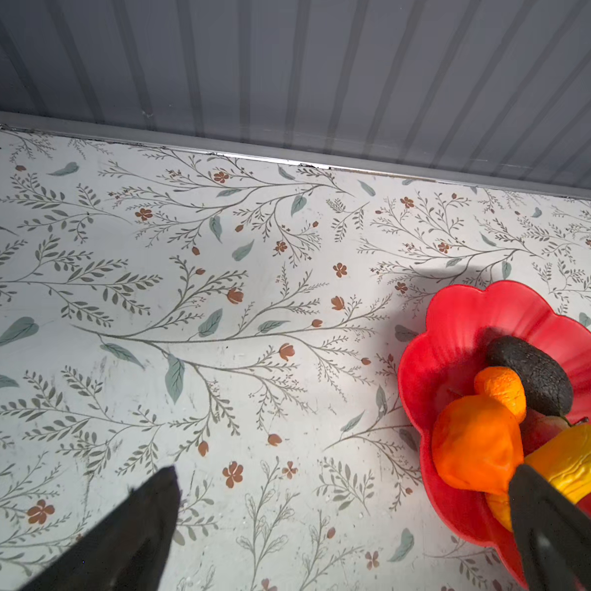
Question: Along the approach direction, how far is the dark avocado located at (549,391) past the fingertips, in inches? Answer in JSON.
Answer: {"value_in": 7.3}

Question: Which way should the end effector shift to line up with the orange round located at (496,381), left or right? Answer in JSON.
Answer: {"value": "right"}

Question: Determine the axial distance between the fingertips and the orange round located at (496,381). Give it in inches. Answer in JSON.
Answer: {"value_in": 7.2}

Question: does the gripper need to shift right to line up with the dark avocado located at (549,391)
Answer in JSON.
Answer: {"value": true}

